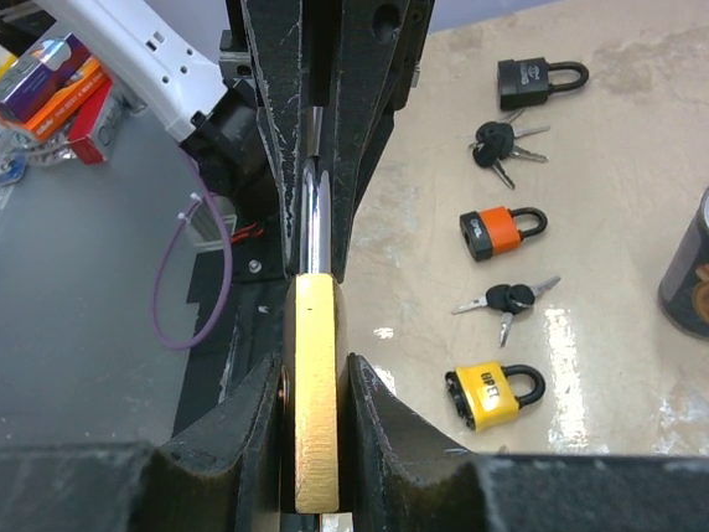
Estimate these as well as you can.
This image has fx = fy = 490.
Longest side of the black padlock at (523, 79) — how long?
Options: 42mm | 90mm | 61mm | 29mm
90mm
